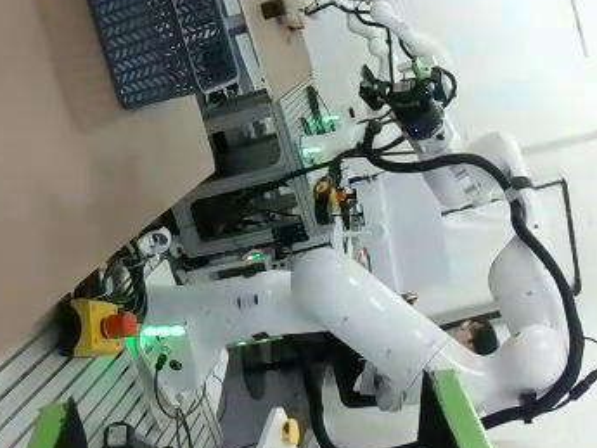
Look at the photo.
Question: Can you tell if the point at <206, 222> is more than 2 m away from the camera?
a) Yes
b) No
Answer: a) Yes

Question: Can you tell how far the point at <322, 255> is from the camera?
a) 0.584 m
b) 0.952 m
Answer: b) 0.952 m

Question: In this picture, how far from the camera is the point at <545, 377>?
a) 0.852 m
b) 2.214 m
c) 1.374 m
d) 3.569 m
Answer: a) 0.852 m

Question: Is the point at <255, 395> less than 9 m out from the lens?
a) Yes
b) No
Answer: a) Yes

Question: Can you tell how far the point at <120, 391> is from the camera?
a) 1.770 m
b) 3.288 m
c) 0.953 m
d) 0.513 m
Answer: c) 0.953 m

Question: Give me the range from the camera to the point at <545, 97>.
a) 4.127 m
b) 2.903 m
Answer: a) 4.127 m

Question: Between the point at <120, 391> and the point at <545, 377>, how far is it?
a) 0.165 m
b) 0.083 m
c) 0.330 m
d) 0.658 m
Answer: d) 0.658 m

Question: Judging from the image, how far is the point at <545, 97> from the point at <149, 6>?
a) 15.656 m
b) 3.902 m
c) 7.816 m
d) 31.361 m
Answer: b) 3.902 m

